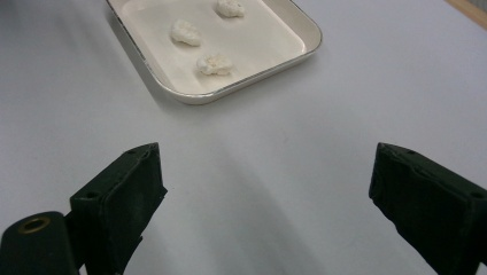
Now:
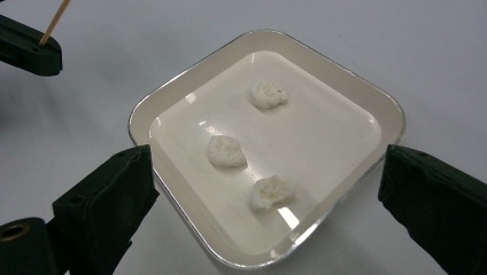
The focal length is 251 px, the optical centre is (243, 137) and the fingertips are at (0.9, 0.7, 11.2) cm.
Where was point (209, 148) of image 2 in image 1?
[173, 26]
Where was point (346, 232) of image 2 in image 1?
[261, 103]
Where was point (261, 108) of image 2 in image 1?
[221, 15]
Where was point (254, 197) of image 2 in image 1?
[199, 62]
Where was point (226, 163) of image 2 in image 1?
[184, 38]
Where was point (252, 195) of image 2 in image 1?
[198, 61]
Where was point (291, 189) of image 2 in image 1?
[229, 63]
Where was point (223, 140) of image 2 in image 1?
[186, 22]
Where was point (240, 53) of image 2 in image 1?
out of view
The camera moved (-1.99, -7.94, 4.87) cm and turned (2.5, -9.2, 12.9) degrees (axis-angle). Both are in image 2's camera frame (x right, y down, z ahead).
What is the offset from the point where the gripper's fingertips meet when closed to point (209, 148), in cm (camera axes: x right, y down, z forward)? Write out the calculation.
In image 1: (173, 26)
Lens distortion: small
Corrected for the turn = (173, 26) rotated by (-2.5, 9.2, -12.9) degrees = (195, 56)
Disparity in y = 56 − 148 = -92 px
Pixels from centre = 56 − 137 = -81 px
Depth = (focal length × move down − pixels from centre × move ahead) ÷ disparity = (251 × (-7.94) − (-81) × 4.87) ÷ (-92) = (-1992.94 − (-394.47)) ÷ (-92) = -1598.47 ÷ (-92) = 17.4 cm
Right of the camera = (x − centre x) × depth ÷ focal length = (209 − 243) × 17.4 ÷ 251 = -2.4 cm
Down from the camera = (y − centre y) × depth ÷ focal length = (148 − 137) × 17.4 ÷ 251 = 0.8 cm
From the fingertips = (right, down, depth) − fingertips = (-2.4, 0.8, 17.4) − (0.9, 0.7, 11.2) = (-3.3, 0.1, 6.2) cm
If I closed now, would that point be between the fingertips? no
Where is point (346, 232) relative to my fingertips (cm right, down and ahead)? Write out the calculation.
In image 1: (261, 103)
Lens distortion: small
Corrected for the turn = (261, 103) rotated by (-2.5, 9.2, -12.9) degrees = (295, 106)
Disparity in y = 106 − 232 = -126 px
Pixels from centre = 106 − 137 = -31 px
Depth = (focal length × move down − pixels from centre × move ahead) ÷ disparity = (251 × (-7.94) − (-31) × 4.87) ÷ (-126) = (-1992.94 − (-150.97)) ÷ (-126) = -1841.97 ÷ (-126) = 14.6 cm
Right of the camera = (x − centre x) × depth ÷ focal length = (346 − 243) × 14.6 ÷ 251 = 6.0 cm
Down from the camera = (y − centre y) × depth ÷ focal length = (232 − 137) × 14.6 ÷ 251 = 5.5 cm
From the fingertips = (right, down, depth) − fingertips = (6.0, 5.5, 14.6) − (0.9, 0.7, 11.2) = (5.1, 4.8, 3.4) cm
If I closed now, would that point be between the fingertips? no
